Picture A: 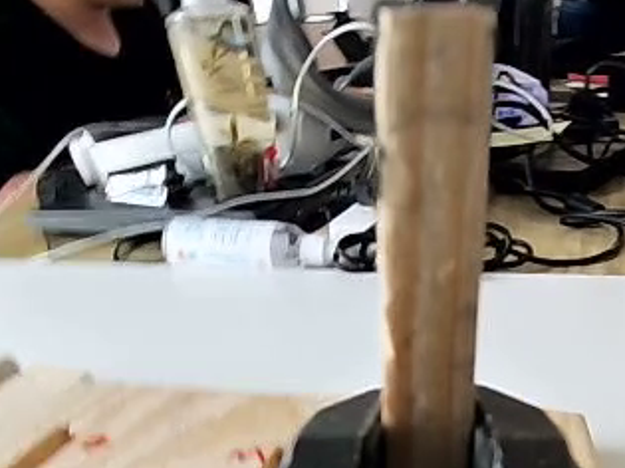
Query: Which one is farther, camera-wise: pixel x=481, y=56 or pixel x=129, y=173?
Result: pixel x=129, y=173
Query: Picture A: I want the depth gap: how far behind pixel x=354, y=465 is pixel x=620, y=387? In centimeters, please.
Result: 17.4
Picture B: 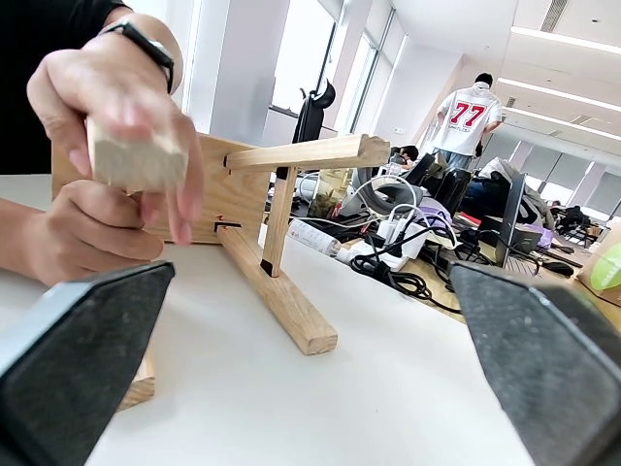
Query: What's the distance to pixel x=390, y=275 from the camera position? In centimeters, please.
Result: 47.1
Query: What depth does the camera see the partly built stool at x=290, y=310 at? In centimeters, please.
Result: 29.8
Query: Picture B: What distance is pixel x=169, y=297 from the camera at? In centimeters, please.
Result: 29.5
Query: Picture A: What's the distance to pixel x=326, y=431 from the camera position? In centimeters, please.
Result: 8.0
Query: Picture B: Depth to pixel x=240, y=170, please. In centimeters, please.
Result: 35.8
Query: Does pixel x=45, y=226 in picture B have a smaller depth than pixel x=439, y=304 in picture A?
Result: No.
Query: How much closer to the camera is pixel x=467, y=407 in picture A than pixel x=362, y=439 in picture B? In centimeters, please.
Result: 14.2
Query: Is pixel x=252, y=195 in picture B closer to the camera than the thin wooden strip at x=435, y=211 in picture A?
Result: No.
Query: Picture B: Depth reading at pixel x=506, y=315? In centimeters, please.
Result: 7.0
